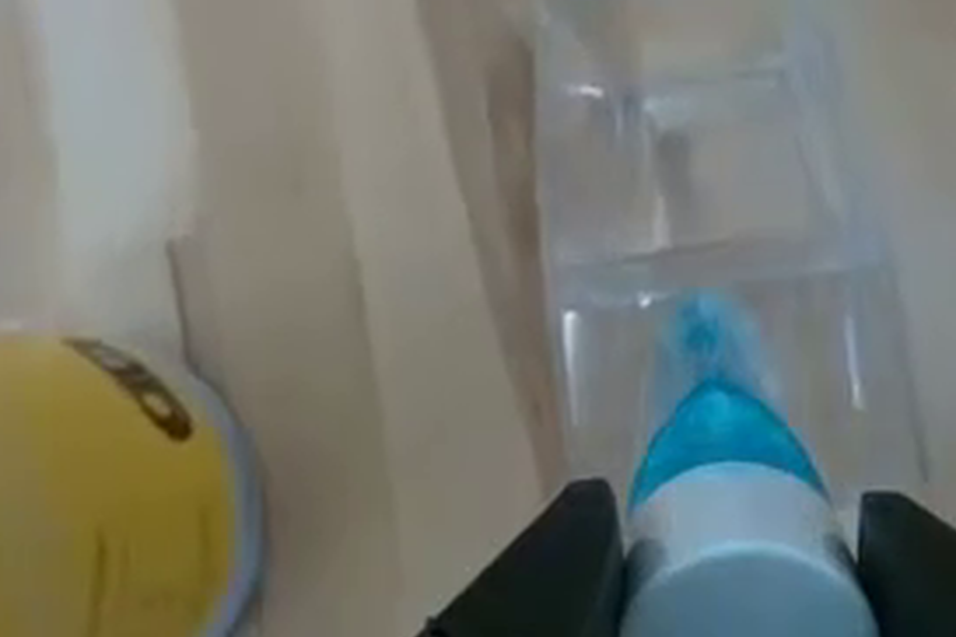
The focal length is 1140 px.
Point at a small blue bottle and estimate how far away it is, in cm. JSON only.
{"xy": [733, 617], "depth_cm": 8.9}
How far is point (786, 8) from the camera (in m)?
0.29
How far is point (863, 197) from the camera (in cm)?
28.9
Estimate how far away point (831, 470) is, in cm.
29.1
